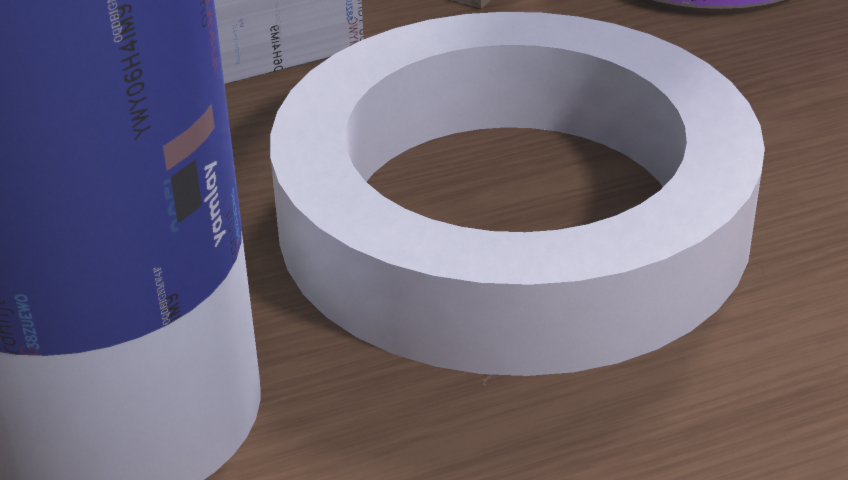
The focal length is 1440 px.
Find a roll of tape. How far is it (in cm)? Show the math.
Pixel: (516, 277)
Edges: (274, 194), (757, 194)
Apparent size = 757 − 274 = 483 px
Physical size ≈ 10.3 cm
Depth = focal length × physical size / apparent size = 1440 × 10.3 / 483 = 30.7 cm
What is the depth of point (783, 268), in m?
0.320
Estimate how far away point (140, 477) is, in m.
0.263
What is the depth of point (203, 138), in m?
0.238
